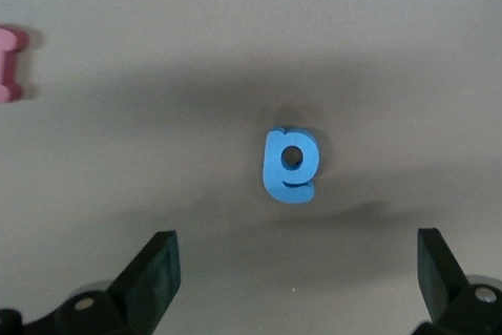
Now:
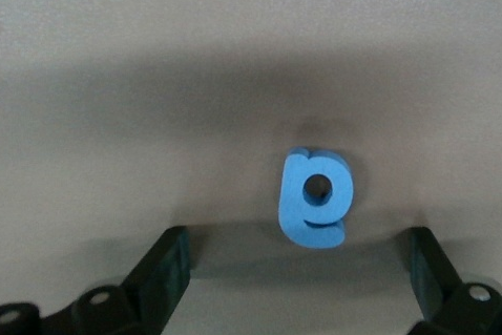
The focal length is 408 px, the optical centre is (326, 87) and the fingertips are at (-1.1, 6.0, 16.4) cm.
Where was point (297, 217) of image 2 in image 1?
[277, 179]
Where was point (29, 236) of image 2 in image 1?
[66, 210]
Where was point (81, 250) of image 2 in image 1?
[106, 219]
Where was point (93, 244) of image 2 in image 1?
[115, 214]
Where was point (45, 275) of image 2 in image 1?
[77, 242]
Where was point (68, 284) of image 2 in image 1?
[95, 248]
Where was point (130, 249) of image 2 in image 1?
[144, 217]
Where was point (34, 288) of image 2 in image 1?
[67, 253]
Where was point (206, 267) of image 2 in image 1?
[206, 224]
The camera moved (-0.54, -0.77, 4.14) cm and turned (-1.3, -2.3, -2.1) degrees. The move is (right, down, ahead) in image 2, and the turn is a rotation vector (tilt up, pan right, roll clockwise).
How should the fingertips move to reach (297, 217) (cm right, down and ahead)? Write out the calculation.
Same point in image 1: (277, 179)
Lens distortion: small
Without the rotation = (277, 179) rotated by (1.3, 2.3, 2.1) degrees = (291, 167)
Parallax in y = 167 - 217 = -50 px
Pixels from centre = 167 - 87 = 80 px
Depth = (focal length * move down - pixels from centre * move ahead) / parallax = (408 * (-0.77) - 80 * 4.14) / (-50) = (-314.16 - 331.2) / (-50) = -645.36 / (-50) = 12.9 cm
Right of the camera = (x - centre x) * depth / focal length = (297 - 326) * 12.9 / 408 = -0.9 cm
Down from the camera = (y - centre y) * depth / focal length = (217 - 87) * 12.9 / 408 = 4.1 cm
From the fingertips = (right, down, depth) - fingertips = (-0.9, 4.1, 12.9) - (-1.1, 6.0, 16.4) = (0.2, -1.9, -3.5) cm
Between the fingers? no
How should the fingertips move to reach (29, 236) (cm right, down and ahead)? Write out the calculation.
Same point in image 1: (66, 210)
Lens distortion: small
Without the rotation = (66, 210) rotated by (1.3, 2.3, 2.1) degrees = (86, 188)
Parallax in x = 86 - 29 = 57 px
Pixels from centre = 86 - 326 = -240 px
Depth = (focal length * move right - pixels from centre * move ahead) / parallax = (408 * (-0.54) - (-240) * 4.14) / 57 = (-220.32 - (-993.6)) / 57 = 773.28 / 57 = 13.6 cm
Right of the camera = (x - centre x) * depth / focal length = (29 - 326) * 13.6 / 408 = -9.9 cm
Down from the camera = (y - centre y) * depth / focal length = (236 - 87) * 13.6 / 408 = 5.0 cm
From the fingertips = (right, down, depth) - fingertips = (-9.9, 5.0, 13.6) - (-1.1, 6.0, 16.4) = (-8.8, -1.0, -2.8) cm
Between the fingers? no
